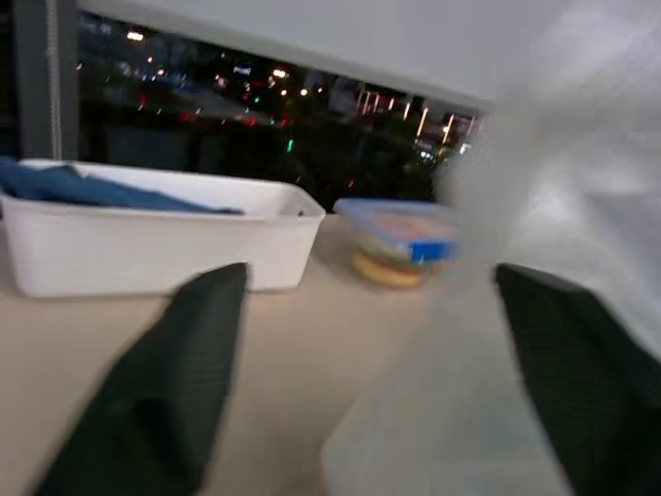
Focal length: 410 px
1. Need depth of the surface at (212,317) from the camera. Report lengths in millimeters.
Roughly 75 mm from the viewpoint.
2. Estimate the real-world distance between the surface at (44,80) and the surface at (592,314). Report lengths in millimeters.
Around 771 mm, point to point.
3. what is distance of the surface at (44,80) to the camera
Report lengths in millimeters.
Depth: 611 mm.
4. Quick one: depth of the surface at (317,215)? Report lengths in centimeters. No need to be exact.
Its depth is about 46 cm.
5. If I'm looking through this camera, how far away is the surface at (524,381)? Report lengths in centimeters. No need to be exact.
Roughly 9 cm.
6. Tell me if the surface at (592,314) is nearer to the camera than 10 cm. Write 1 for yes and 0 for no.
1
